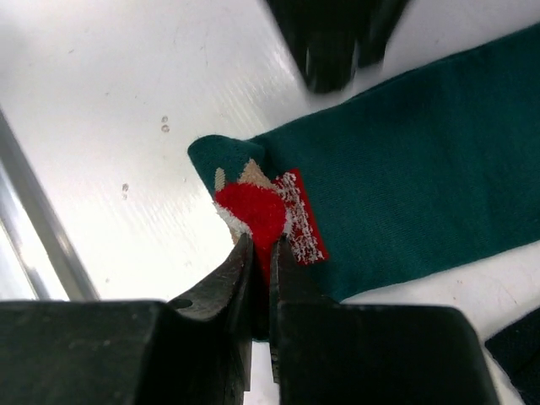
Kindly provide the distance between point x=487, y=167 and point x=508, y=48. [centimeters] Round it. About 5 centimeters apart.
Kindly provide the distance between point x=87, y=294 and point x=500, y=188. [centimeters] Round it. About 21 centimeters apart.
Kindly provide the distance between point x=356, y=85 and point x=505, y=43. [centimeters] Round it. About 6 centimeters apart.
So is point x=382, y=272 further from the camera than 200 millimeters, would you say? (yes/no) No.
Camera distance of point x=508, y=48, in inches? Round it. Its depth is about 5 inches.
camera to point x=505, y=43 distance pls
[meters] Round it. Around 0.14 meters.
